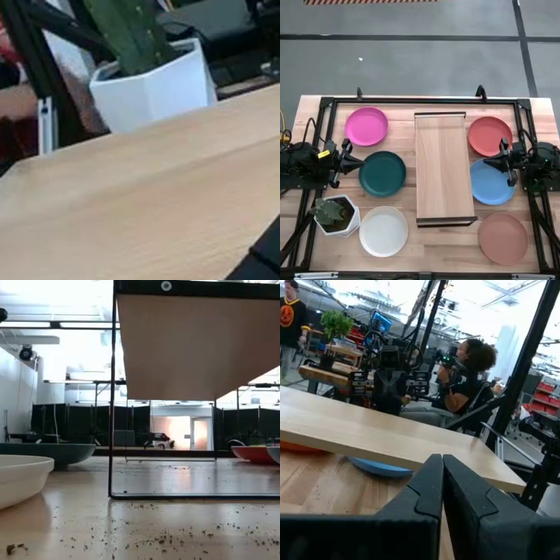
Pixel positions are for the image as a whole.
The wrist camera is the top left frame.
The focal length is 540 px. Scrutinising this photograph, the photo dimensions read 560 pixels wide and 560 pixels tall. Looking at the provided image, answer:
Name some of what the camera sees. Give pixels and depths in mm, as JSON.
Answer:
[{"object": "table", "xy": [234, 179], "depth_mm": 239}]

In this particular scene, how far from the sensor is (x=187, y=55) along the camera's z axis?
1.971 ft

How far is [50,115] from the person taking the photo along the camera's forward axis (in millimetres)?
823

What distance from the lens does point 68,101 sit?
0.824 metres

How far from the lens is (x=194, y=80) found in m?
0.609

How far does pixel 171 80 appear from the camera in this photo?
23.26 inches

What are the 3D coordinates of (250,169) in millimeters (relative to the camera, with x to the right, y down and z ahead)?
(50, 14, 242)

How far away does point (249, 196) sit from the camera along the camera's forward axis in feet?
0.715

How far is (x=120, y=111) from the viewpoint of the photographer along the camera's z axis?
62.1 centimetres

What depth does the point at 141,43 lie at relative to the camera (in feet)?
2.018
